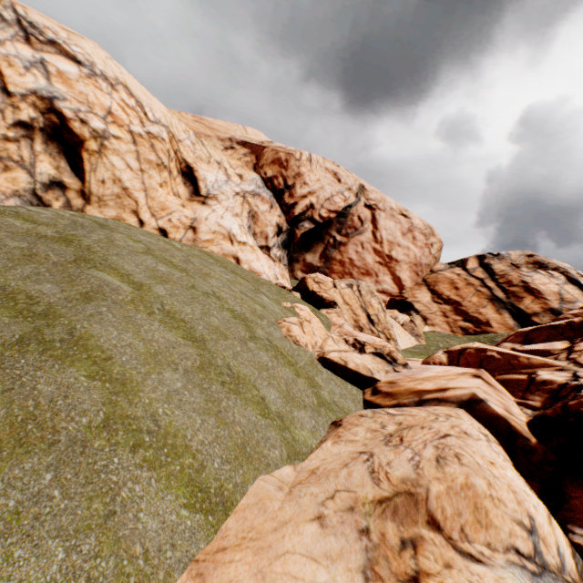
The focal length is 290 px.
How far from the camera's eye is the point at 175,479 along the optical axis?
18.6ft

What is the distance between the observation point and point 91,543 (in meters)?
4.39

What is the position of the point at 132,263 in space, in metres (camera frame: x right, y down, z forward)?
(-6.54, -1.14, 12.00)

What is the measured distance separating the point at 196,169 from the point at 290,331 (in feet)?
60.4

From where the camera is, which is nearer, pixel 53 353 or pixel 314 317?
pixel 53 353

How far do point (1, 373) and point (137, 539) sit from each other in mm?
4454

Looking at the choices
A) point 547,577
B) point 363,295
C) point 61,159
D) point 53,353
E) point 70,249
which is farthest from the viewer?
point 363,295

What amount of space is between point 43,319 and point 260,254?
20.0 m

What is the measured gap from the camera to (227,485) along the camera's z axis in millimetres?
6172

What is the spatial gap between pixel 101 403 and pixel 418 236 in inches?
1566

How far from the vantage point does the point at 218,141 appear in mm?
34000

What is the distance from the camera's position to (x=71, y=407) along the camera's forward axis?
19.1 feet

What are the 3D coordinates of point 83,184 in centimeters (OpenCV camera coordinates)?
(-1208, -621, 1692)

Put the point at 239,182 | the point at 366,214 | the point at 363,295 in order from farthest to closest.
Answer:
1. the point at 366,214
2. the point at 239,182
3. the point at 363,295

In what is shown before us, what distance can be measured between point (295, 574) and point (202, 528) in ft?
6.02

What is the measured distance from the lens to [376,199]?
37.3 meters

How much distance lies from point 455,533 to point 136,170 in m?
22.8

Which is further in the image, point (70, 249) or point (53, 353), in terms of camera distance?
point (70, 249)

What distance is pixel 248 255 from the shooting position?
25656mm

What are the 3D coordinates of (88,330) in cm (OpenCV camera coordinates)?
(-536, 102, 771)

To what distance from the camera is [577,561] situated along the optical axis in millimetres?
5516

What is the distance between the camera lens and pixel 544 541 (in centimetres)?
539

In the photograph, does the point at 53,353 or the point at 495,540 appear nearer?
the point at 495,540
